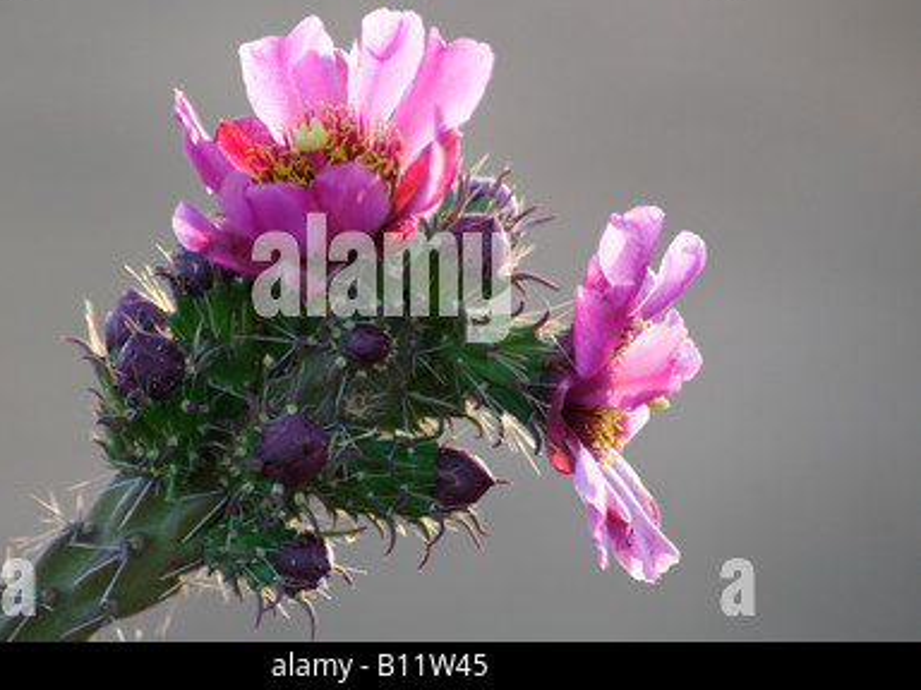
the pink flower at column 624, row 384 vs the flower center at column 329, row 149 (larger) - the pink flower
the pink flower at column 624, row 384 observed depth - 36.2 centimeters
